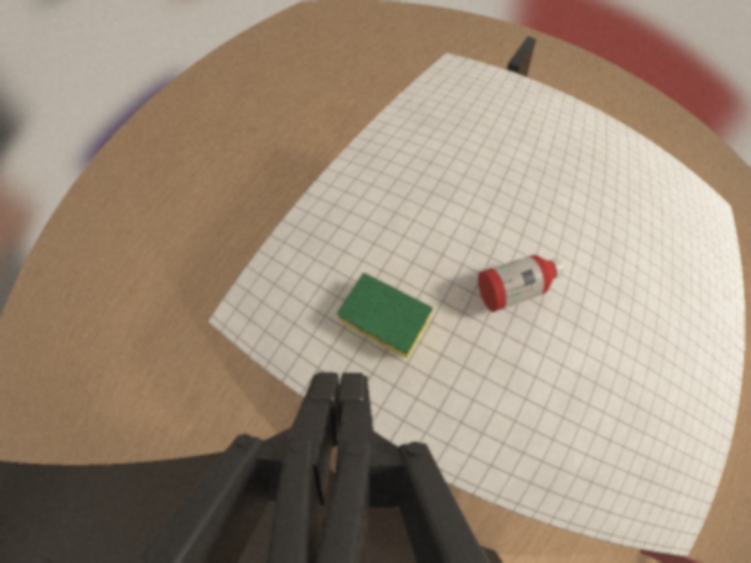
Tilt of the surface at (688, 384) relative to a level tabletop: 0 degrees
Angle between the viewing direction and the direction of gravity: 24 degrees
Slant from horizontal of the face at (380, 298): 0 degrees
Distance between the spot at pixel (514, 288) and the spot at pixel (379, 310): 18.2 centimeters
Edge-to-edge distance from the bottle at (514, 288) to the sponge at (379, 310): 8.2 centimeters
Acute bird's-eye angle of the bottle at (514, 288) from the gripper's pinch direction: 15 degrees
